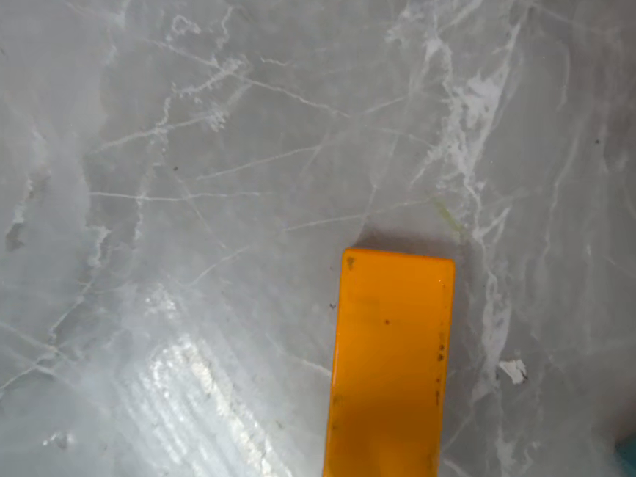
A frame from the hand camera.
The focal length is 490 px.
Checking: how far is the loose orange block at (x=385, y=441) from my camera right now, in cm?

12.0 cm

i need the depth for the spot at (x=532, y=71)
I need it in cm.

12.9 cm

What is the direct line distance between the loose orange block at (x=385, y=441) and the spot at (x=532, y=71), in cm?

9.9 cm

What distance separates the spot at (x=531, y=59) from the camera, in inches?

5.1 in

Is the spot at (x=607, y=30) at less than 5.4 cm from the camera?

no

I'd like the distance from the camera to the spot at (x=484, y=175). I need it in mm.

130 mm

